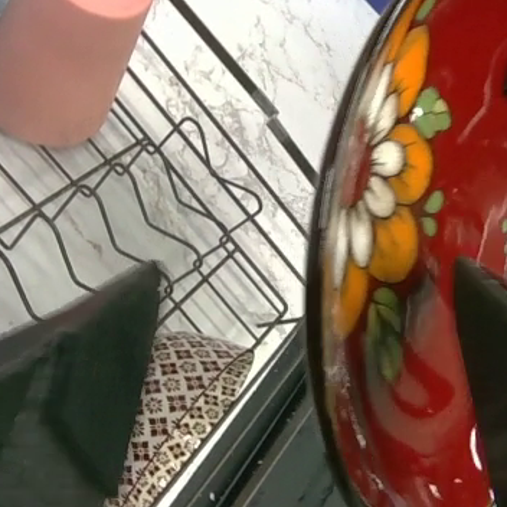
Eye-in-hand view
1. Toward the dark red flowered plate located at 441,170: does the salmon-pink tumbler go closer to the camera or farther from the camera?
Closer.
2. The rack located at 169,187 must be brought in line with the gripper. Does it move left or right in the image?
Right.
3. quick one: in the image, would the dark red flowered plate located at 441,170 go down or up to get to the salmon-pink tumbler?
Up.
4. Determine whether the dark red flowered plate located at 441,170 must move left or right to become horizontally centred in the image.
Left.
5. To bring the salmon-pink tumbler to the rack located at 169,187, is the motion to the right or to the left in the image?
Right.
